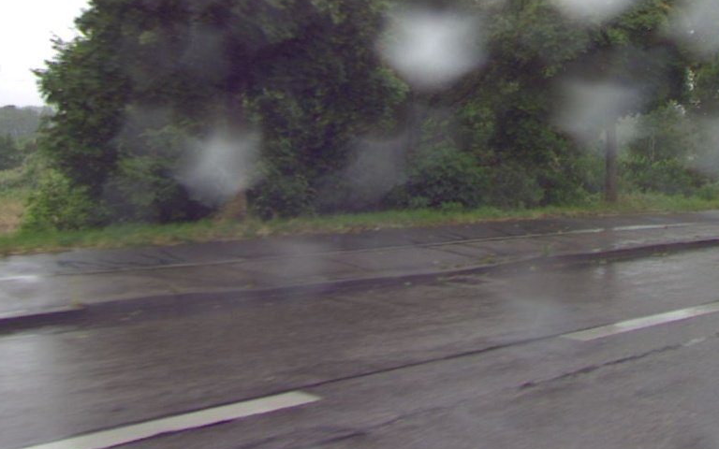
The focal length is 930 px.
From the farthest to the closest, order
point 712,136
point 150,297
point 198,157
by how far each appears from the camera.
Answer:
point 712,136 → point 198,157 → point 150,297

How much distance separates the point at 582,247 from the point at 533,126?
6.22 m

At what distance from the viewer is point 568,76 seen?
66.1 ft

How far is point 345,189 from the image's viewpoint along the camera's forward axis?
78.2 ft

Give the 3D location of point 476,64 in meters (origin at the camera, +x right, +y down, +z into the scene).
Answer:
(2.45, -3.27, 19.75)

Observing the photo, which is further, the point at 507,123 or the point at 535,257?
the point at 507,123

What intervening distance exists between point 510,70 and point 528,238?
6.15m

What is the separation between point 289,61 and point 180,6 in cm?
240

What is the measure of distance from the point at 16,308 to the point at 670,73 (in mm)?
17896

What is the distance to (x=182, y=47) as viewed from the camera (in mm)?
13550

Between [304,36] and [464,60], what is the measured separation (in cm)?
1027

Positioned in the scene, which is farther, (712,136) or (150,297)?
(712,136)

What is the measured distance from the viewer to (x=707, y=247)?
51.1 feet

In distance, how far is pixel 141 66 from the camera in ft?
44.8

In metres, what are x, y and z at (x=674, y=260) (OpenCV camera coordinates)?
(4.42, 0.46, 13.64)

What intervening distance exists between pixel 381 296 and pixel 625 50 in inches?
439

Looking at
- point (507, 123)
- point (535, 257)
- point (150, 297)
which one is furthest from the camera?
point (507, 123)

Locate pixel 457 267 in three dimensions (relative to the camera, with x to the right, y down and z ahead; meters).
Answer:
(1.21, 0.50, 11.96)

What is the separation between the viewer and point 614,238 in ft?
49.2

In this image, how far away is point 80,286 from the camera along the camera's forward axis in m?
8.79

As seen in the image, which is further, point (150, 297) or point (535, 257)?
point (535, 257)

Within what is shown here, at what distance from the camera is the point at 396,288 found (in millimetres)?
10437

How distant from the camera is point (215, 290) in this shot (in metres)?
9.23
